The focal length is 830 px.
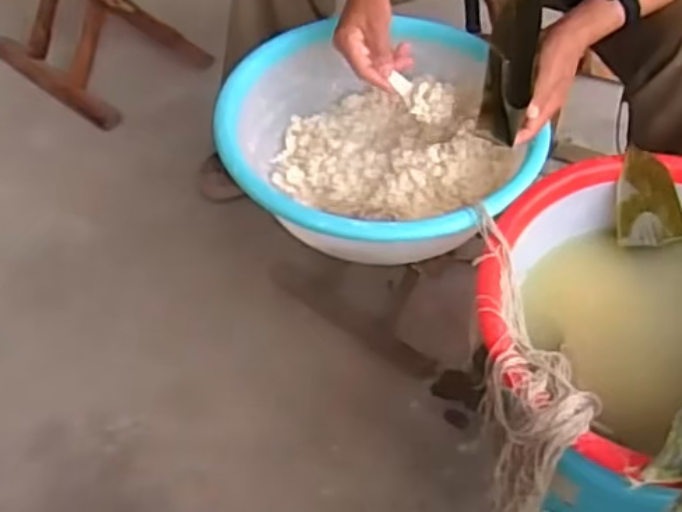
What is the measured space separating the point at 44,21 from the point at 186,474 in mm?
932

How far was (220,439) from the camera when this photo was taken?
3.669 ft

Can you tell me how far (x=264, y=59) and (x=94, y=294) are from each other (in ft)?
1.541

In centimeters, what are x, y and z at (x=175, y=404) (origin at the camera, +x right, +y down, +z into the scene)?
(-21.2, 19.4, 116.0)

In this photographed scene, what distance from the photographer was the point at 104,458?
1.095 m

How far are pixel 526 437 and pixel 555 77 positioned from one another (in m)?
0.378

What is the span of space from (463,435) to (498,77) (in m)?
0.466

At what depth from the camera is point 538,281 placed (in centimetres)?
86.6

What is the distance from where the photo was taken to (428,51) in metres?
1.070

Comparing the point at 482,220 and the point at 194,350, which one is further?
the point at 194,350

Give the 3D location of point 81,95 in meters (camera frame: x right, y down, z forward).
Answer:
(-0.451, -0.287, 1.535)

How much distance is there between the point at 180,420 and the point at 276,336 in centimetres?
16.9

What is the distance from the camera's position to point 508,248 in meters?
0.813

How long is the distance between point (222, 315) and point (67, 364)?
210mm

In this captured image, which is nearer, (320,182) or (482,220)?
(482,220)

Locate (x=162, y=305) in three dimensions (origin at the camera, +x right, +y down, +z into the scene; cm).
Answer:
(-25.2, 6.9, 126.8)

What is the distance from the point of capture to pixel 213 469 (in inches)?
42.93

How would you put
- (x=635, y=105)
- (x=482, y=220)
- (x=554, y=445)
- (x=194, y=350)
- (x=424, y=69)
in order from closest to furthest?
(x=554, y=445), (x=482, y=220), (x=635, y=105), (x=424, y=69), (x=194, y=350)

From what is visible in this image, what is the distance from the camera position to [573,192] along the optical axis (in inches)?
33.42

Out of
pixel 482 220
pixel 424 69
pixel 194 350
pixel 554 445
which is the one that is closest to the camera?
pixel 554 445

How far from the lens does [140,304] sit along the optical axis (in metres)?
1.269

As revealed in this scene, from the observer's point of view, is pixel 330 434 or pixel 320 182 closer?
pixel 320 182

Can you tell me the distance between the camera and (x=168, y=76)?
153.7 cm
